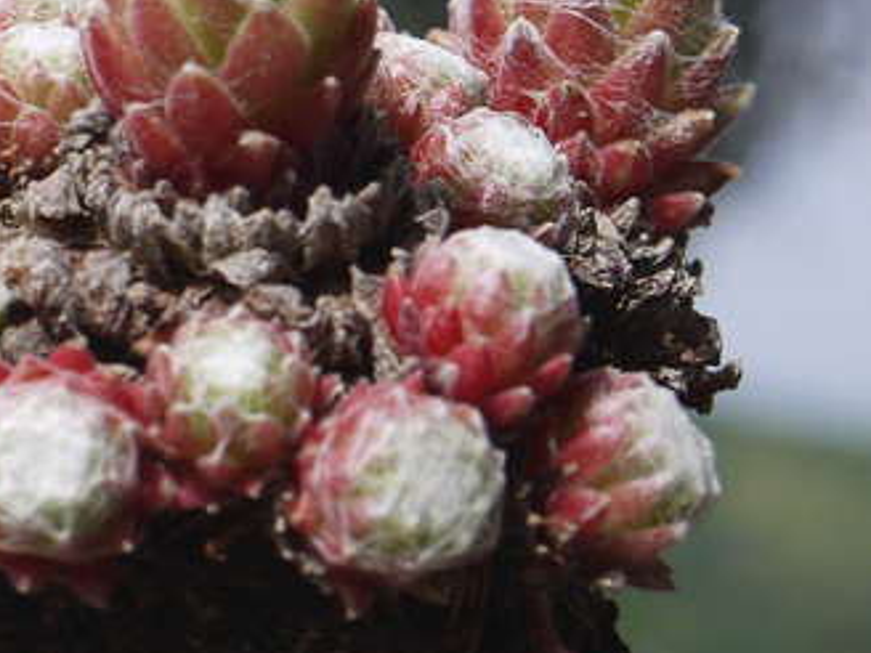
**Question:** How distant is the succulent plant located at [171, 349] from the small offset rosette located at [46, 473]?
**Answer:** Close to 0.015 m.

